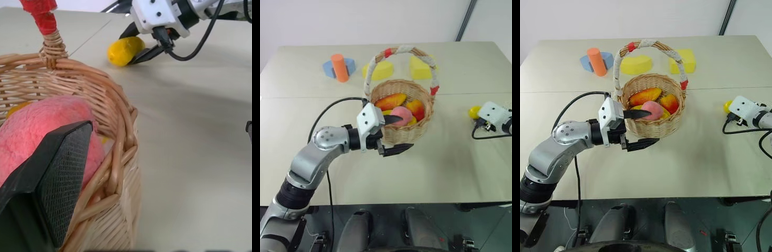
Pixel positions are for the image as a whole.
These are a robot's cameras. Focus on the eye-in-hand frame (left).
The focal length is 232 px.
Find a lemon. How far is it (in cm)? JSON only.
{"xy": [122, 51], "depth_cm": 39.3}
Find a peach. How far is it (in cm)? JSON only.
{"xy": [34, 138], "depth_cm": 12.8}
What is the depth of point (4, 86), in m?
0.231
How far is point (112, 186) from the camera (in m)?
0.115
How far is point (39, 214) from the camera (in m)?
0.061
